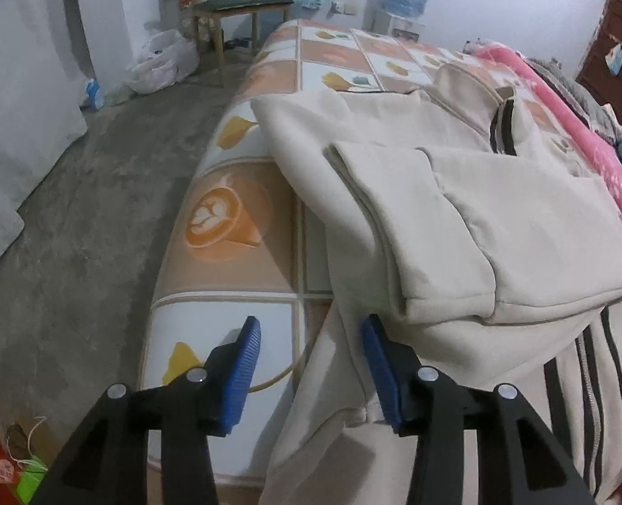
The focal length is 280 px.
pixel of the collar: 503,123
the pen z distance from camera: Can't see any pen
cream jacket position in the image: 515,220
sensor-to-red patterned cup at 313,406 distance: Red patterned cup not found
